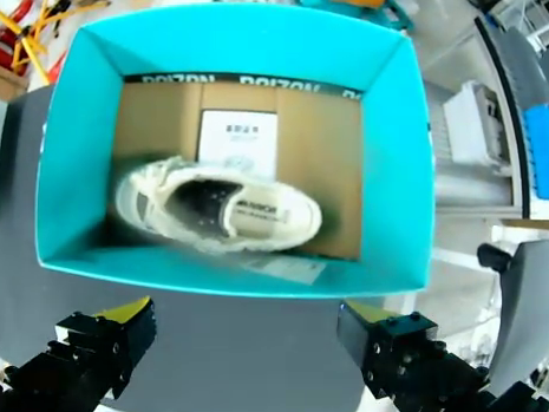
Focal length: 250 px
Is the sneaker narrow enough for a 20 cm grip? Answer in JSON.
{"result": true}

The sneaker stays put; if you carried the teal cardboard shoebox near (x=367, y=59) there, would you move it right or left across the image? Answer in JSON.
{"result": "left"}

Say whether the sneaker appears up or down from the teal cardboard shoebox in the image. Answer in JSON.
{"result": "down"}

